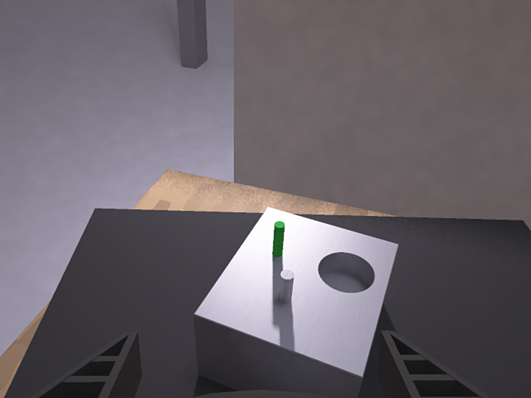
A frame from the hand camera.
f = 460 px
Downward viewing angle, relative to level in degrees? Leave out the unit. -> 36
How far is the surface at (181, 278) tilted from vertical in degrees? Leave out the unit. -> 90
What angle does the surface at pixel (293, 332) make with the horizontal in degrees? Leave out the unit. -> 0
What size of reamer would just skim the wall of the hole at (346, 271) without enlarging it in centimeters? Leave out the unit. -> 3.5
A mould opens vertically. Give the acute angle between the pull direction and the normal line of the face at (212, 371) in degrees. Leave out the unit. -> 90
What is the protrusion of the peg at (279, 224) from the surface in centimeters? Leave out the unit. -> 2.4
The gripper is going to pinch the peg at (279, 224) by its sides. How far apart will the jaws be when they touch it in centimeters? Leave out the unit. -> 0.7
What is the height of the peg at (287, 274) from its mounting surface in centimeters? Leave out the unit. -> 2.0
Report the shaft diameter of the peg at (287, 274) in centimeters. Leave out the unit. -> 0.7
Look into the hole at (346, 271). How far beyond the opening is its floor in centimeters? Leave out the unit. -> 1.8
